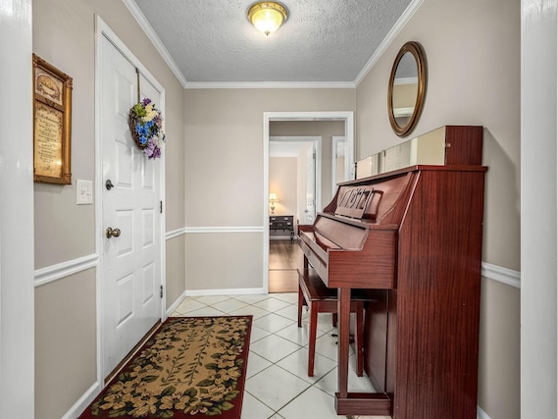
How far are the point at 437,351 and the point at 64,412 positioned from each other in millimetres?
1755

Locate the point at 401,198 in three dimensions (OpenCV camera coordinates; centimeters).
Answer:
(56, -5, 126)

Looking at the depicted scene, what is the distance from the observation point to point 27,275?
2.90 feet

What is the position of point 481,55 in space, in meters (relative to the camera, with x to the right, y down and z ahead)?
(0.95, -0.72, 1.30)

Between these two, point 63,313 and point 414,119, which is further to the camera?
point 414,119

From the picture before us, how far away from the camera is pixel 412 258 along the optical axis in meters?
1.24

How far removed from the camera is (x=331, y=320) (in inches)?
98.0

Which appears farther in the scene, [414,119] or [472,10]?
[414,119]

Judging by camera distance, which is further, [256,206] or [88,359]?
[256,206]

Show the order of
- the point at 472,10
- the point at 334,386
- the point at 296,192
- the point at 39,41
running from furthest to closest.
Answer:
1. the point at 296,192
2. the point at 334,386
3. the point at 472,10
4. the point at 39,41

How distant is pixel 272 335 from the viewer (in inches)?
87.8

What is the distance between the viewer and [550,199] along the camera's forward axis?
81cm

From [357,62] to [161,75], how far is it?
188cm

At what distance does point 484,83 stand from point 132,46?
218 centimetres

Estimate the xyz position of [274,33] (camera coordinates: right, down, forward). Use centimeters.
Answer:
(-4, -143, 223)

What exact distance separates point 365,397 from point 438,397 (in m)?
0.33

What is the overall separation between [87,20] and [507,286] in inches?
93.4

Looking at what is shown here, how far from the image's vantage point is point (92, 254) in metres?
1.46

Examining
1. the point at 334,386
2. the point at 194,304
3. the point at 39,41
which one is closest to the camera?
the point at 39,41

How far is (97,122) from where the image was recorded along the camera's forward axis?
150 cm

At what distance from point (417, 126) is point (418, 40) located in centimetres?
58

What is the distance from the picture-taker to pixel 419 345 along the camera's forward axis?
1254 mm

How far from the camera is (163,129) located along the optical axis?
2.48m
